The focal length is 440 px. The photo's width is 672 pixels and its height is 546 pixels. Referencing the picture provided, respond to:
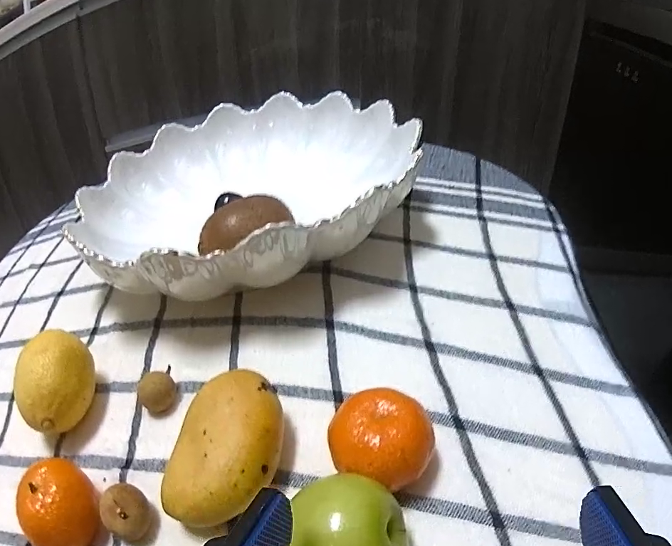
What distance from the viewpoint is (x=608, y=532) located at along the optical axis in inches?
2.75

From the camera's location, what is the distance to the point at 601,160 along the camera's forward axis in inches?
24.27

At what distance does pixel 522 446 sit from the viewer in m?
0.18

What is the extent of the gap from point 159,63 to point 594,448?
37.78 inches

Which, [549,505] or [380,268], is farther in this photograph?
[380,268]

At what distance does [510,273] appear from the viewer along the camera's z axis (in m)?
0.29

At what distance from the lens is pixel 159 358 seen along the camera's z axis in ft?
0.86

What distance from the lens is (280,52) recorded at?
2.552 feet

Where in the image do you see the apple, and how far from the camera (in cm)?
(347, 537), 12.2 cm

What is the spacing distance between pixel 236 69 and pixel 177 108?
0.502 ft

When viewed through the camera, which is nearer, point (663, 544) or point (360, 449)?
point (663, 544)

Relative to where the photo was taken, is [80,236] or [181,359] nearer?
[181,359]

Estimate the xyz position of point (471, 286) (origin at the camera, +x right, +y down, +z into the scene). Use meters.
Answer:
(0.089, 0.008, 0.281)

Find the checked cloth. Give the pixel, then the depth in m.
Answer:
(486, 338), 0.242 m

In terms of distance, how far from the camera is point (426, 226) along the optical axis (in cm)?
34.4

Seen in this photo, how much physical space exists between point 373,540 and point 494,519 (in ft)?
0.22

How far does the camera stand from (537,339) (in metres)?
0.24

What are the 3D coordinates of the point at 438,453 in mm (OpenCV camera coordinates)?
(46, 83, 187)

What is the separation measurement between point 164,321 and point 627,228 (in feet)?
1.97
